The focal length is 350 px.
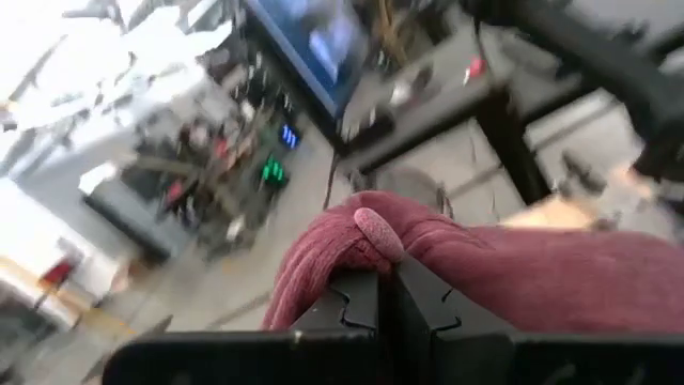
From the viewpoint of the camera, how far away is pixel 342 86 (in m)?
0.857

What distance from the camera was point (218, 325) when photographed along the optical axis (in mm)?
2894

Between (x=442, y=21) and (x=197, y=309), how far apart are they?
11.860 ft

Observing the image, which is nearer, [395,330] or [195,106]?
[395,330]

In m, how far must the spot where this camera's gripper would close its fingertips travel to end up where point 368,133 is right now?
0.770

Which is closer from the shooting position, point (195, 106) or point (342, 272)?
point (342, 272)

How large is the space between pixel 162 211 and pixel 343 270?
4.839 meters

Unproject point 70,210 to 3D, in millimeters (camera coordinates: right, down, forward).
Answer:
(-3427, 174, 4271)

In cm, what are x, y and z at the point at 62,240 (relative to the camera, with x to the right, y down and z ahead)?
(-351.9, 54.7, 426.9)

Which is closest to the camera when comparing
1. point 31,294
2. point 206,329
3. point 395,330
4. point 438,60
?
point 395,330

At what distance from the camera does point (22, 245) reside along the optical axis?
3987 mm

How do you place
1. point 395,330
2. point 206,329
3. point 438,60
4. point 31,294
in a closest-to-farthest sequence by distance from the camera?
point 395,330, point 438,60, point 206,329, point 31,294

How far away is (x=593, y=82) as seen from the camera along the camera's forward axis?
1.216ft

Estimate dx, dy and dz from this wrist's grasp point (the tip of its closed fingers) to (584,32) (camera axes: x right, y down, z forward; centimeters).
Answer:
(24.6, -19.4, 25.6)

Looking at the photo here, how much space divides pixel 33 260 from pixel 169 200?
5.423 ft

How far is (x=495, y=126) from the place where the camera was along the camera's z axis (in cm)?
73.0

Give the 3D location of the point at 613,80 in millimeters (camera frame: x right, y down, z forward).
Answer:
(278, -119, 353)

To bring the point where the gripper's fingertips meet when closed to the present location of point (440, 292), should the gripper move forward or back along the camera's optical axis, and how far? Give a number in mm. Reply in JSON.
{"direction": "back", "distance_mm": 37}

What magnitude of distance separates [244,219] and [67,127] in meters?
2.360

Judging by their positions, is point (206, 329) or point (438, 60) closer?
point (438, 60)

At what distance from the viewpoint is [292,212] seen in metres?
3.876

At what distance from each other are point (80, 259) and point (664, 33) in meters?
5.519

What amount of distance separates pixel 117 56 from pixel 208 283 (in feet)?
9.403

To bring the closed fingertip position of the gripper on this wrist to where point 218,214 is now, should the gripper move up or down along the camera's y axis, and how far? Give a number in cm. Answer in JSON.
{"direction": "down", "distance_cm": 21.3}

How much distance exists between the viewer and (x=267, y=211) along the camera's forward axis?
4386mm

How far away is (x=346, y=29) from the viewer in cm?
109.2

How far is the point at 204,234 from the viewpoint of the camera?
4299mm
